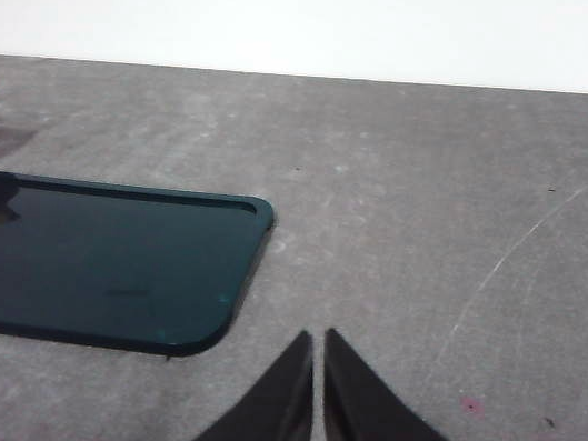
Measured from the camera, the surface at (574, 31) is 613 millimetres away.
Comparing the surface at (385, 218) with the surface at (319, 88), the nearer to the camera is the surface at (385, 218).
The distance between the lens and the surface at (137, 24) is 713 millimetres.
